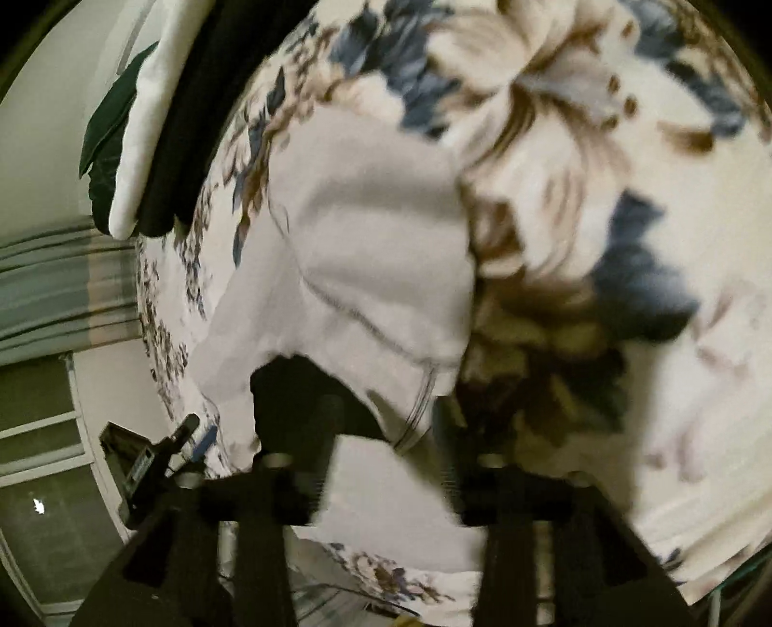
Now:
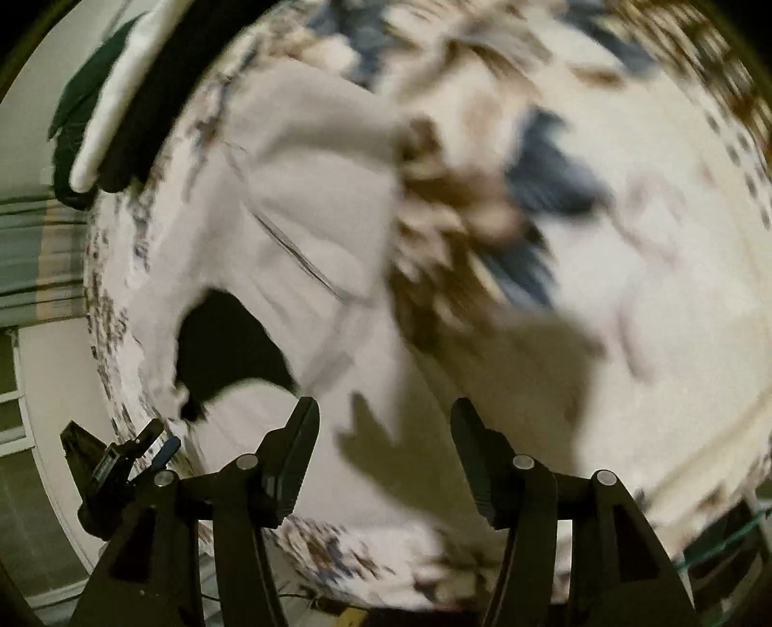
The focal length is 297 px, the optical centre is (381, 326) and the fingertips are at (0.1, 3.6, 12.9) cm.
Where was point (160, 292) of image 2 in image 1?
[222, 354]
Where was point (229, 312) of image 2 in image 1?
[303, 374]
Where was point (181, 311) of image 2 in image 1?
[247, 372]
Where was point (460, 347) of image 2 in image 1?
[530, 452]
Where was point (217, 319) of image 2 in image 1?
[289, 380]
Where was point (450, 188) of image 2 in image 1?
[528, 294]
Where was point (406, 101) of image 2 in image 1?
[467, 164]
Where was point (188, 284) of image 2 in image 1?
[251, 350]
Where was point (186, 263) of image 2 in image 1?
[245, 331]
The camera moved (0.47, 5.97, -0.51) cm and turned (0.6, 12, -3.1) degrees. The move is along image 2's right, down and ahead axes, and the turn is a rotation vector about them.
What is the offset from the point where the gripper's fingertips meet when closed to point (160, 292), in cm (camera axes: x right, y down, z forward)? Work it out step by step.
Same point in image 1: (222, 354)
Lens distortion: too large to triangulate
Estimated depth ≈ 23.7 cm
Right of the camera ≈ -22.3 cm
Down from the camera ≈ -3.5 cm
From the fingertips = (right, down, depth) - fingertips = (-22.3, -3.5, 23.7) - (0.1, 3.6, 12.9) = (-22.4, -7.1, 10.8) cm
Between the fingers? no
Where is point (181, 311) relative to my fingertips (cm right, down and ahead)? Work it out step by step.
Same point in image 1: (247, 372)
Lens distortion: too large to triangulate
Estimated depth ≈ 23.6 cm
Right of the camera ≈ -19.1 cm
Down from the camera ≈ -1.5 cm
From the fingertips = (right, down, depth) - fingertips = (-19.1, -1.5, 23.6) - (0.1, 3.6, 12.9) = (-19.2, -5.1, 10.7) cm
Between the fingers? no
